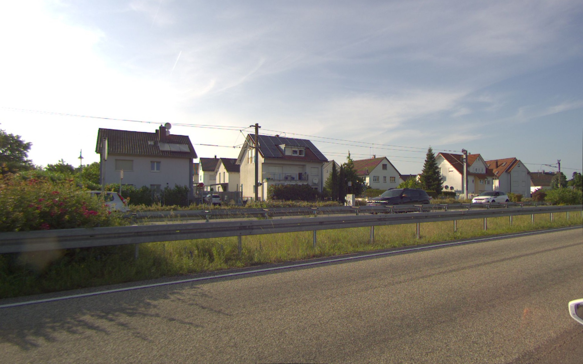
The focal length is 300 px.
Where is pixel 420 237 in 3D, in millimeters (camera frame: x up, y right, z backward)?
(-1513, 3718, -8802)

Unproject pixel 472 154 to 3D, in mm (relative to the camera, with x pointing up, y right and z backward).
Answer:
(7094, 44417, -74332)

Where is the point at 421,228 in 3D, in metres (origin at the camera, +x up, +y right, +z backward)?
(-1.45, 4.37, -10.22)

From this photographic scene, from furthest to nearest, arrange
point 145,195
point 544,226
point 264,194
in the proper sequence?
point 264,194, point 145,195, point 544,226

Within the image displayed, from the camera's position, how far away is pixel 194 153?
39139 millimetres

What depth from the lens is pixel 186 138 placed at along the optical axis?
4294 cm

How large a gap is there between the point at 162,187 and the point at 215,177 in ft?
130

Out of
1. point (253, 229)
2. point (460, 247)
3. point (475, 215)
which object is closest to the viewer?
point (253, 229)

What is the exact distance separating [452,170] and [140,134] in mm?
67528

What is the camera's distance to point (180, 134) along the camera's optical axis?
43442 millimetres

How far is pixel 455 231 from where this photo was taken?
9780 mm

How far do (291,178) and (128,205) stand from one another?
112ft

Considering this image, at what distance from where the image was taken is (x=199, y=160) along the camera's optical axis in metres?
78.1

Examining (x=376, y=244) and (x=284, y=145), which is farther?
(x=284, y=145)

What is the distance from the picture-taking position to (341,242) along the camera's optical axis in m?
7.89

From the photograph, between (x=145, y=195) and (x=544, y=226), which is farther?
(x=145, y=195)

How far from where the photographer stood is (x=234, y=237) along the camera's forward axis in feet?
21.3

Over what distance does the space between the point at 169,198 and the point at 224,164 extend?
89.9 feet

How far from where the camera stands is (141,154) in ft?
119

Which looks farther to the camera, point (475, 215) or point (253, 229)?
point (475, 215)

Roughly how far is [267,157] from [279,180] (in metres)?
3.80

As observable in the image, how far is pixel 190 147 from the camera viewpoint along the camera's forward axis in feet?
133

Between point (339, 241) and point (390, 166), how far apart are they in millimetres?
67221
